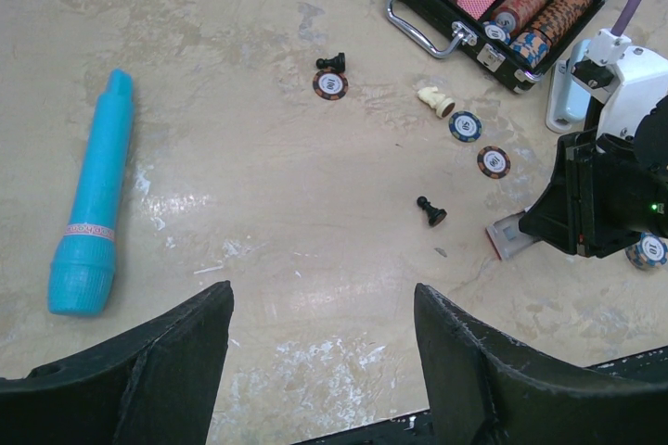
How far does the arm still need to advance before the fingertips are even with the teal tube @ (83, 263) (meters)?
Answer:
0.103 m
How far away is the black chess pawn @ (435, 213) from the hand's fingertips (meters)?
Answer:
0.276 m
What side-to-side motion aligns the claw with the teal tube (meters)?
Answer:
left by 0.196 m
